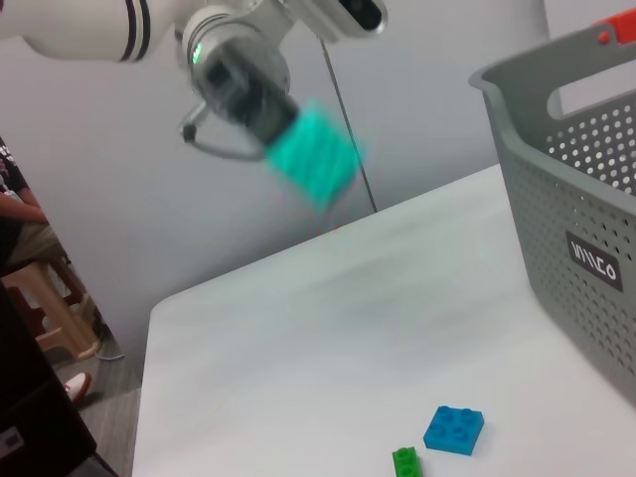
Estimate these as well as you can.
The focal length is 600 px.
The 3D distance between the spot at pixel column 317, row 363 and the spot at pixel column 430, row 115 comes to 42.0 cm.
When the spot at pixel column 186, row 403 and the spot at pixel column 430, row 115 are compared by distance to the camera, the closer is the spot at pixel column 186, row 403.
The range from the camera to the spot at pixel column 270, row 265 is 75.6 cm.
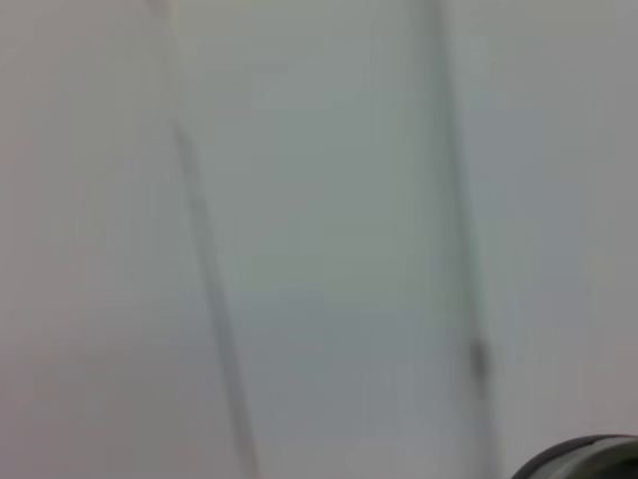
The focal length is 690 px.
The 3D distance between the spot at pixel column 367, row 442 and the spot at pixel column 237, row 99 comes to 27.8 cm.
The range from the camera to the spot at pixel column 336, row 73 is 48.0 cm.
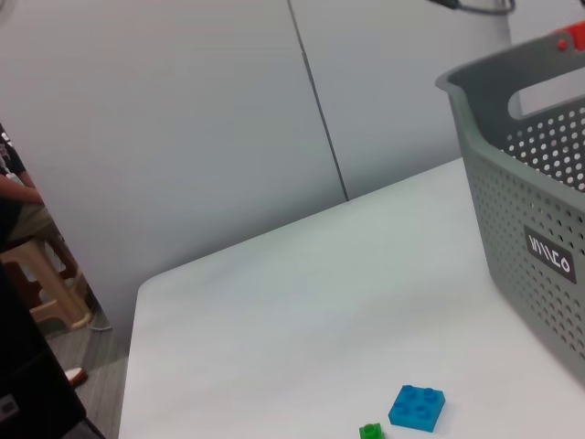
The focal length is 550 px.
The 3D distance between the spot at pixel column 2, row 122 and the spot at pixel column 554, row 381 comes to 66.6 cm.
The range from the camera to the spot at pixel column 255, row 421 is 45.1 cm.
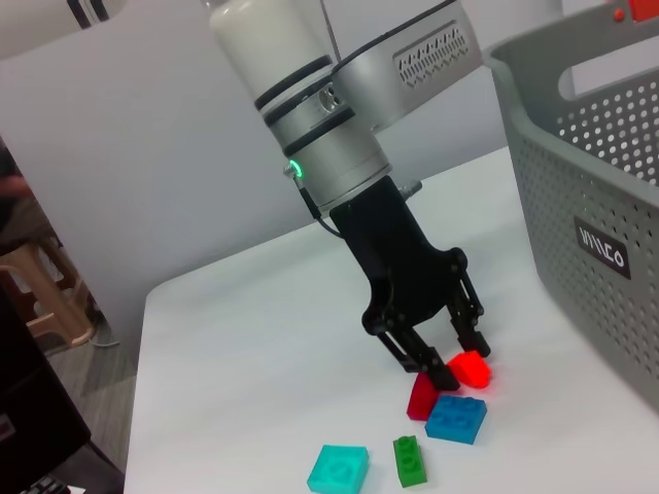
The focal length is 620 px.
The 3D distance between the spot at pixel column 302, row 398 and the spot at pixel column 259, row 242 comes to 35.0 cm.
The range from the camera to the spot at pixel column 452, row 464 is 38.9 cm.
